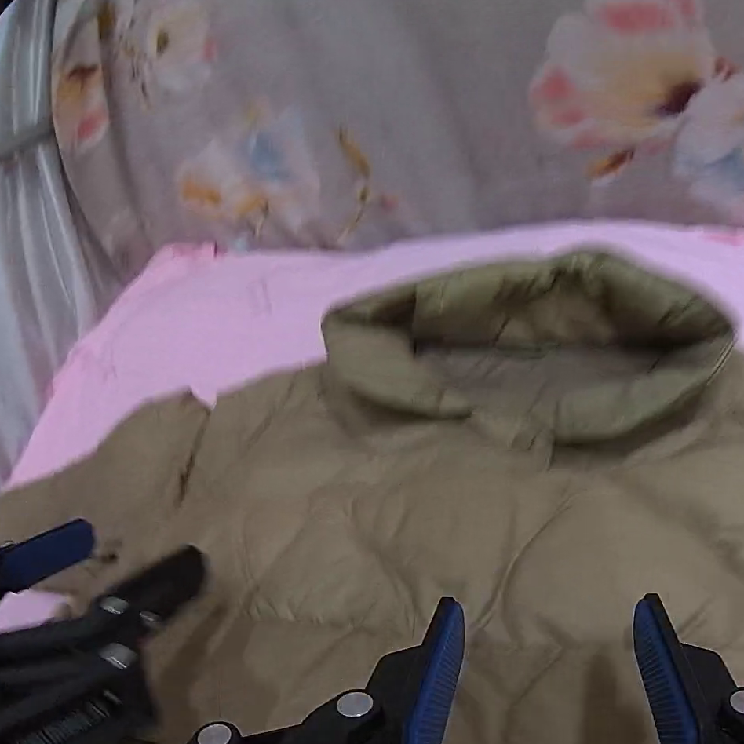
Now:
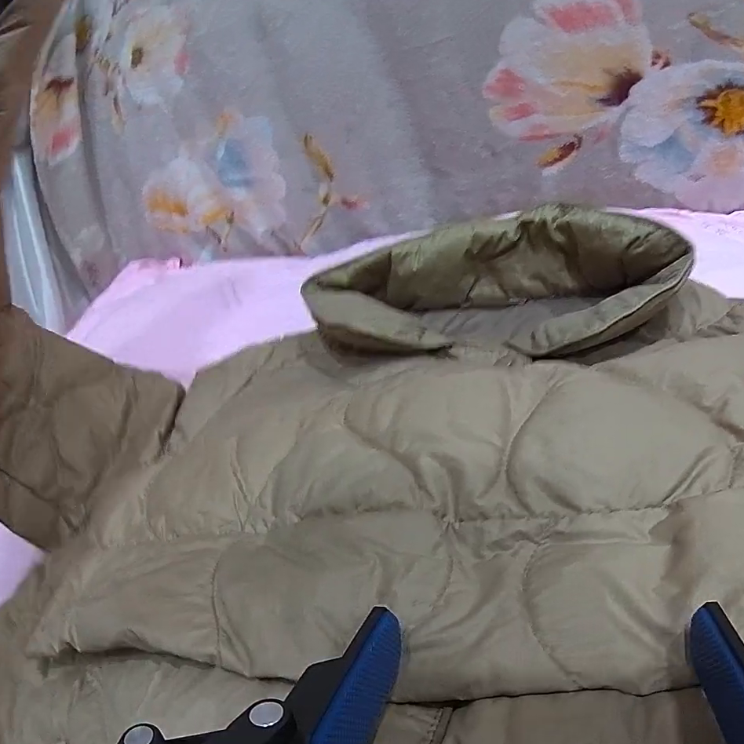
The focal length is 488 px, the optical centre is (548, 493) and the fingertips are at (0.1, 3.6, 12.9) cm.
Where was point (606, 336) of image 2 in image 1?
[632, 428]
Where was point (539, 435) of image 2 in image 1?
[541, 560]
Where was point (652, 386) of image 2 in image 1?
[668, 512]
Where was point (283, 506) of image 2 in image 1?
[283, 601]
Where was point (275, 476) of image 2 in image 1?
[279, 564]
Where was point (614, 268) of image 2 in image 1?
[650, 333]
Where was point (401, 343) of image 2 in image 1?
[418, 408]
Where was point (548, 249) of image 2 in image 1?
[583, 298]
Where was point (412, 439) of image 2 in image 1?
[414, 553]
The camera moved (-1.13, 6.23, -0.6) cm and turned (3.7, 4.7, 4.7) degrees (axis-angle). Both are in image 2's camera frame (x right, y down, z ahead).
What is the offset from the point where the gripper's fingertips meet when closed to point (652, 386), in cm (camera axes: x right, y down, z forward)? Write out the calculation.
In image 1: (668, 512)
Lens distortion: small
With the camera's turn undone = (668, 512) rotated by (-3.7, -4.7, -4.7) degrees = (629, 535)
Disparity in y = 535 - 386 = 149 px
Pixels from centre = 535 - 493 = 42 px
Depth = (focal length · move down - pixels from centre · move ahead) / disparity = (488 · 6.23 - 42 · (-0.6)) / 149 = (3040.24 - (-25.2)) / 149 = 3065.44 / 149 = 20.6 cm
Right of the camera ≈ 4.5 cm
Down from the camera ≈ -4.7 cm
Offset = (right, down, depth) - fingertips = (4.5, -4.7, 20.6) - (0.1, 3.6, 12.9) = (4.4, -8.3, 7.7) cm
Between the fingers? no
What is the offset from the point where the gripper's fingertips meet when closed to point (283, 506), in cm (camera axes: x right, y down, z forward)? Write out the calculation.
In image 1: (283, 601)
Lens distortion: too large to triangulate
Estimated depth ≈ 18.4 cm
Right of the camera ≈ -11.2 cm
Down from the camera ≈ 0.5 cm
Offset = (right, down, depth) - fingertips = (-11.2, 0.5, 18.4) - (0.1, 3.6, 12.9) = (-11.3, -3.1, 5.5) cm
Between the fingers? no
